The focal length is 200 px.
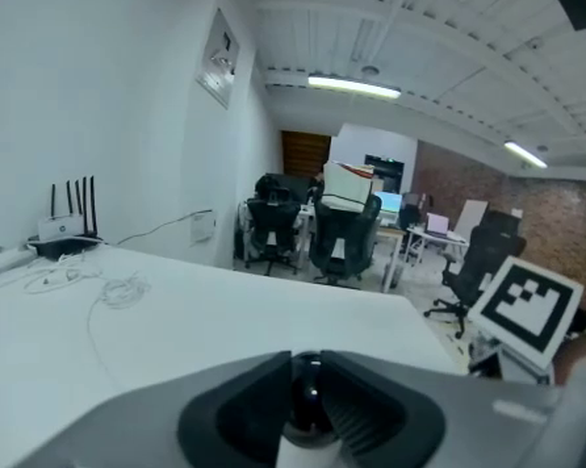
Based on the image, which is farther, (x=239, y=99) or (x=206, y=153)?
(x=239, y=99)

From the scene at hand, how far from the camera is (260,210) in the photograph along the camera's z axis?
181.7 centimetres

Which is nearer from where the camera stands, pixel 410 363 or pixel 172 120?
pixel 410 363

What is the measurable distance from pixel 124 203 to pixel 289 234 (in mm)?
1509

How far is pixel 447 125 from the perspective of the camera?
277.1cm

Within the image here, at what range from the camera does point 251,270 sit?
7.288 feet

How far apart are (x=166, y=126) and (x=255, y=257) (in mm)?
1511

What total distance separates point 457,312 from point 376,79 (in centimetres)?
320.6

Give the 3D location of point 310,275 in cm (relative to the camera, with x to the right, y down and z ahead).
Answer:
(20.8, 48.3, 226.0)

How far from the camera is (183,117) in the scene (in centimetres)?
91.5

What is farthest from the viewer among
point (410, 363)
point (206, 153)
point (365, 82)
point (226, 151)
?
point (365, 82)

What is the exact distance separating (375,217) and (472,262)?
2.972ft

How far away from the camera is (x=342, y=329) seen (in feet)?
1.01

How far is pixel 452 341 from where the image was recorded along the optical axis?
49.93 inches

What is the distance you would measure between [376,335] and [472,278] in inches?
63.57

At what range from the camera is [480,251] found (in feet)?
3.89

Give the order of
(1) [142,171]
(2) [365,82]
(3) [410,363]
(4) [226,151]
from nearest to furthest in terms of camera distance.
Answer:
(3) [410,363] < (1) [142,171] < (4) [226,151] < (2) [365,82]

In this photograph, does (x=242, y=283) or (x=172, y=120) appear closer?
(x=242, y=283)

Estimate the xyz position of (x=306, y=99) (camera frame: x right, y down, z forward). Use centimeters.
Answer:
(22.2, -229.3, 305.2)

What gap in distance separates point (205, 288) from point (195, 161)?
100.8 cm

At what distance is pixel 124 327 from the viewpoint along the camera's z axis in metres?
0.23

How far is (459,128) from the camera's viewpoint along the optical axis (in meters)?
2.72

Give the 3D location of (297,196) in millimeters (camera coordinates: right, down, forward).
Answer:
(62, -507, 2653)
